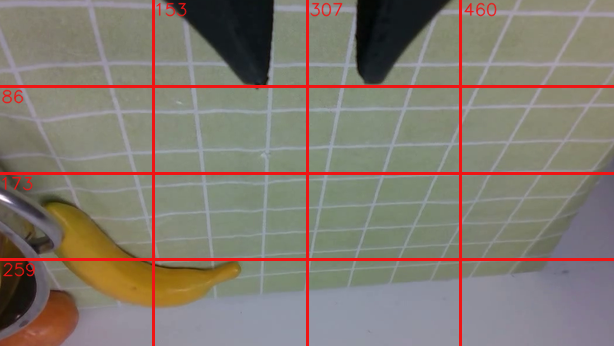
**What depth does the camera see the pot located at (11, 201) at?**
about 31.9 centimetres

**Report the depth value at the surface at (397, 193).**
about 45.8 centimetres

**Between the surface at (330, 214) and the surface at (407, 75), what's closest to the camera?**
the surface at (407, 75)

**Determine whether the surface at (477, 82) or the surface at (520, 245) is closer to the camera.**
the surface at (477, 82)

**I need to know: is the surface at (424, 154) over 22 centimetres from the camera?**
yes

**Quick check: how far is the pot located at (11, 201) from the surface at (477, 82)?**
about 30.3 centimetres

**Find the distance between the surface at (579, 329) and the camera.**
about 57.9 centimetres

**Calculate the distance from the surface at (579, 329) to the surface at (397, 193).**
about 29.8 centimetres

